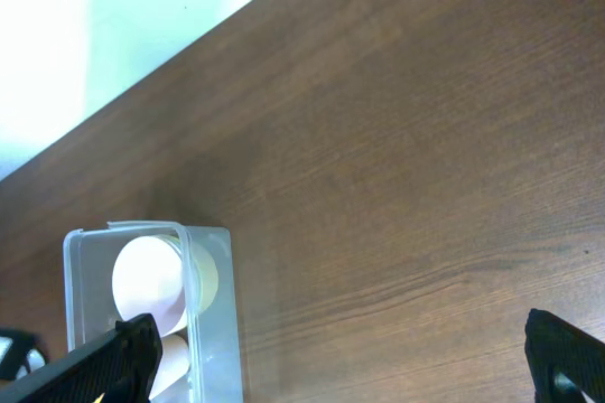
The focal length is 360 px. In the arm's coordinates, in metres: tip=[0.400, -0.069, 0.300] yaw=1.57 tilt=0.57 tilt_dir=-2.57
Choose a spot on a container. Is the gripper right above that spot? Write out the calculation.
Container: pixel (211, 382)
Where the gripper would land: (431, 245)
Error right in the picture ≈ -0.238 m
Error up in the picture ≈ -0.158 m
Picture right, in the arm's axes = (cos(yaw), sin(yaw)) = (cos(1.57), sin(1.57)) = (0.001, 1.000)
Picture up, in the arm's axes = (-sin(yaw), cos(yaw)) = (-1.000, 0.001)
Move = error right · picture right + error up · picture up = -0.238 · (0.001, 1.000) + (-0.158) · (-1.000, 0.001) = (0.158, -0.238) m
New position = tip + move = (0.400, -0.069) + (0.158, -0.238) = (0.558, -0.307) m
Length of the move = √(0.158² + (-0.238)²) = 0.286 m
Lined up (within 0.02 m)? 0.286 ≥ 0.02, so no
